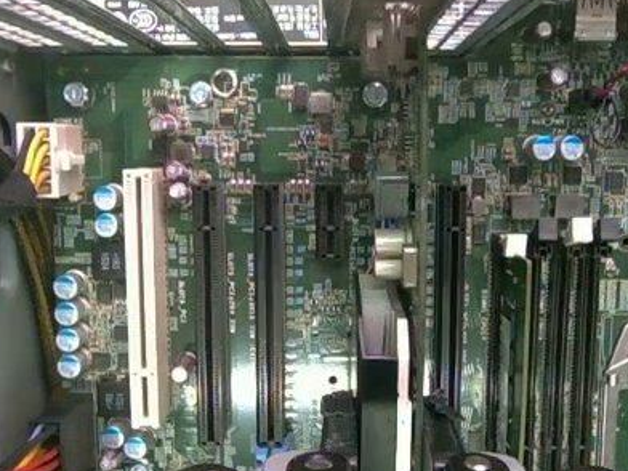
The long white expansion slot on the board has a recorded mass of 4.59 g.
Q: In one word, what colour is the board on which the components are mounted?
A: Green
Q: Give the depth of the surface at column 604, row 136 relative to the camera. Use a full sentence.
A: Relative to the camera, the surface at column 604, row 136 sits at a depth of 8 inches.
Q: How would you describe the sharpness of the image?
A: The image is somewhat soft, with fine details and small printed text appearing blurred.
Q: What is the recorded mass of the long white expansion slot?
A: The recorded mass of the long white expansion slot is 4.59 g.
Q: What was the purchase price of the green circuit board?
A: Cannot be determined.
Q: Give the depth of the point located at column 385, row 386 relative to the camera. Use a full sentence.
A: The point located at column 385, row 386 has a depth from the camera of 5 inches.
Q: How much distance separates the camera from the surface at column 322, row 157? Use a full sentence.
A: The surface at column 322, row 157 is at a depth of 8 inches.
